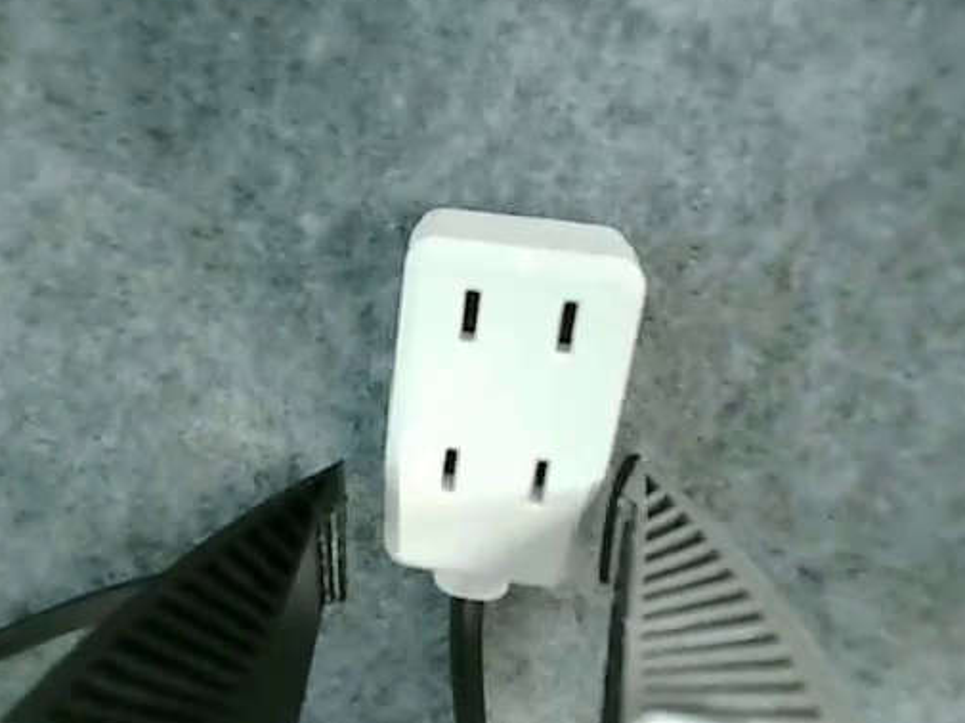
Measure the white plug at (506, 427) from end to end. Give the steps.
Physical size ~ 5.3 cm
Edge pixels: (487, 599), (531, 219)
Size in pixels = sqrt((531 - 487)**2 + (599 - 219)**2) = 383 px
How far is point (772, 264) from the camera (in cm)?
12.1
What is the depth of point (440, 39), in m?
0.12
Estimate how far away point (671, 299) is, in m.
0.12
